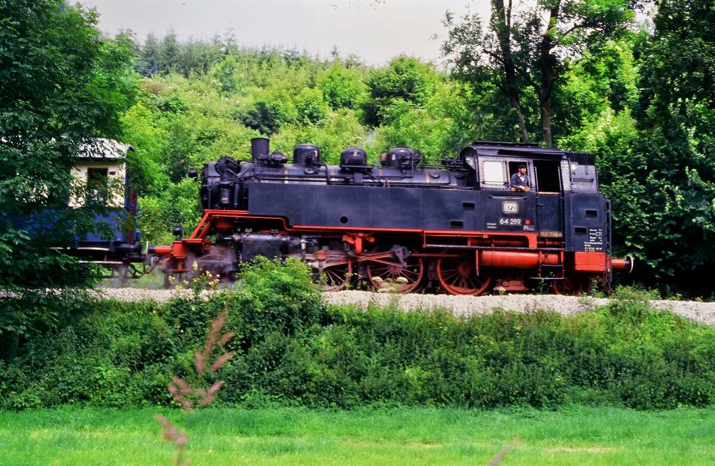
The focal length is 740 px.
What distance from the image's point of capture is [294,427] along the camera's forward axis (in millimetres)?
9961

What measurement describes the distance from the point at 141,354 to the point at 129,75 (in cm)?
2943

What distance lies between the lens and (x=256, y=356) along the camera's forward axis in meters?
12.0

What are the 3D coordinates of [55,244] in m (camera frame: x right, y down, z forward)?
(-5.42, 0.20, 13.24)

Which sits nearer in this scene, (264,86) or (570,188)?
(570,188)

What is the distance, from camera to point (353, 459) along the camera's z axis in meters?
8.34

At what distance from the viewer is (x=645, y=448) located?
29.8 feet

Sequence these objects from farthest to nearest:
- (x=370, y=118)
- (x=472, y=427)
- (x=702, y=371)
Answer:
(x=370, y=118) → (x=702, y=371) → (x=472, y=427)

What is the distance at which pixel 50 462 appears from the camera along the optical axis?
8.27 metres

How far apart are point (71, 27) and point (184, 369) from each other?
6.73 m

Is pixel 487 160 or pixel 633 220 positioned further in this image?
pixel 633 220

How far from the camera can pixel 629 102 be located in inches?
1219

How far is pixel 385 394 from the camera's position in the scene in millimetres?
11438

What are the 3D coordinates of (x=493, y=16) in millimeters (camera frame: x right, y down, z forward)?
(4339, -6884, 23531)

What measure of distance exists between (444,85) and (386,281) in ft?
115

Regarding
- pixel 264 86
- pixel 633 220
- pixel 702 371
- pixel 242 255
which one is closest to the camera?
pixel 702 371

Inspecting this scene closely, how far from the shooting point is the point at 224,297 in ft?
43.2

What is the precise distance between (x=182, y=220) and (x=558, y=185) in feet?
54.4

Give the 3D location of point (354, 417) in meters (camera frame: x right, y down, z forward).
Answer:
(-0.04, 2.68, 10.71)

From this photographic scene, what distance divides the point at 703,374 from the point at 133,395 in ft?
30.2

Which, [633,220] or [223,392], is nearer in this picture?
[223,392]

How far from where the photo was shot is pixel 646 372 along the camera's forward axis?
12086mm

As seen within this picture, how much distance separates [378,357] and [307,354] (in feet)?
3.81
